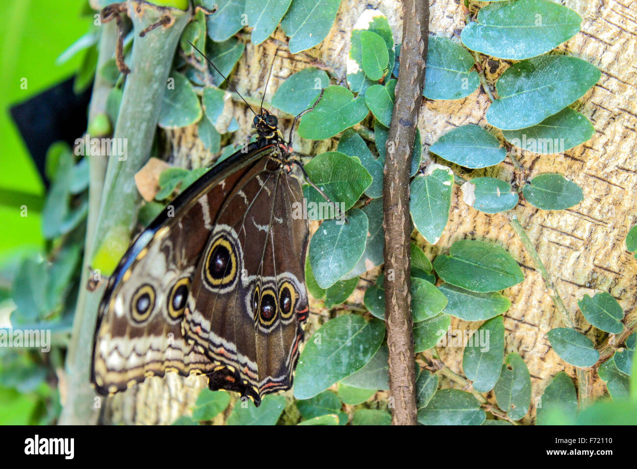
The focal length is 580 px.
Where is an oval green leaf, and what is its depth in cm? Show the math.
Position in the image: (539, 90)
Opposite edges: (486, 116), (594, 65)
Apparent span = sqrt((594 - 486)**2 + (116 - 65)**2) = 119 px
Actual span ~ 2.8 cm
Distance = focal length * actual span / apparent span = 580 * 2.8 / 119 = 13.6 cm
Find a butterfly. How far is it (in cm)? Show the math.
Position in the image: (213, 280)
Opposite edges: (111, 393), (318, 99)
Apparent span = sqrt((318 - 111)**2 + (393 - 99)**2) = 360 px
Actual span ~ 9.8 cm
Distance = focal length * actual span / apparent span = 580 * 9.8 / 360 = 15.8 cm
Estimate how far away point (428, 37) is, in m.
0.143
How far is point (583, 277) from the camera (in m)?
0.149
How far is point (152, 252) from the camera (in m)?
0.150
